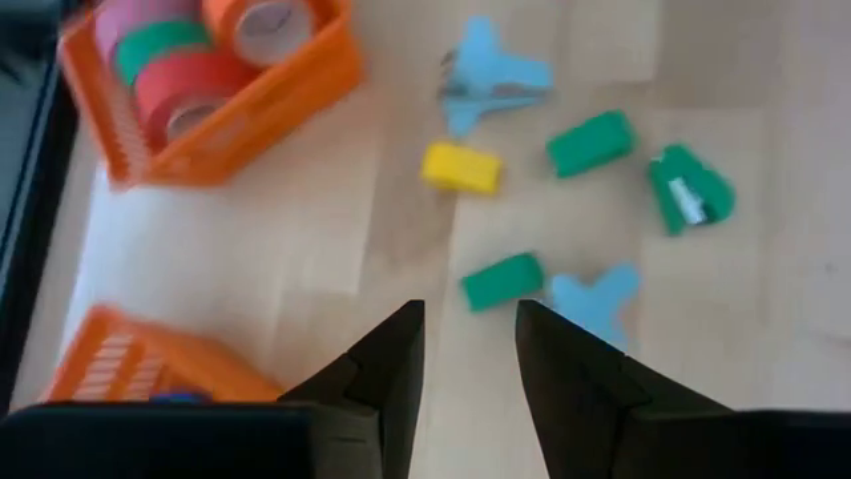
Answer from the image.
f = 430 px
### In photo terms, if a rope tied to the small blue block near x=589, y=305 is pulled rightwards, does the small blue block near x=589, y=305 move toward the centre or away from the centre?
away from the centre

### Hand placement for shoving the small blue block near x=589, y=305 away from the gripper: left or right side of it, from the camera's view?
left

